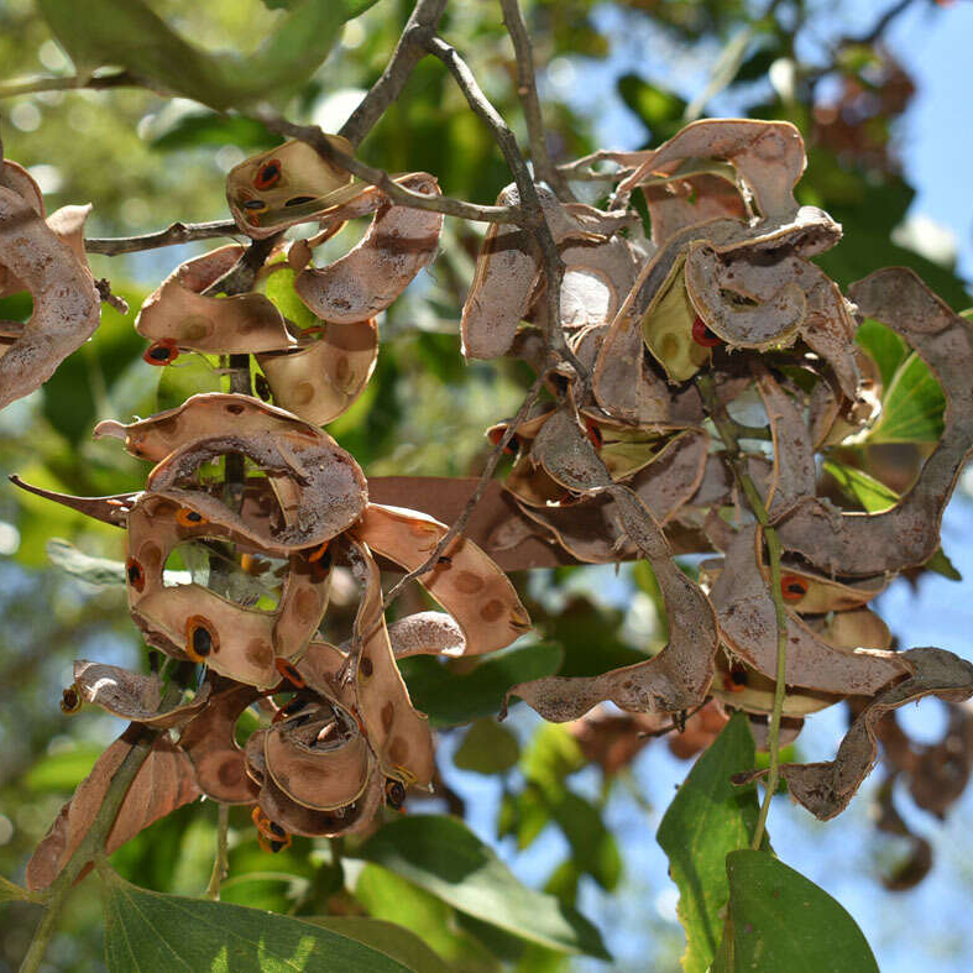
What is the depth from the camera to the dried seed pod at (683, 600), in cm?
48.0
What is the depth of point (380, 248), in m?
0.48
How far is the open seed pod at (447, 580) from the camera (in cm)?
49.1
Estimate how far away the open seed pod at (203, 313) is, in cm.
47.7
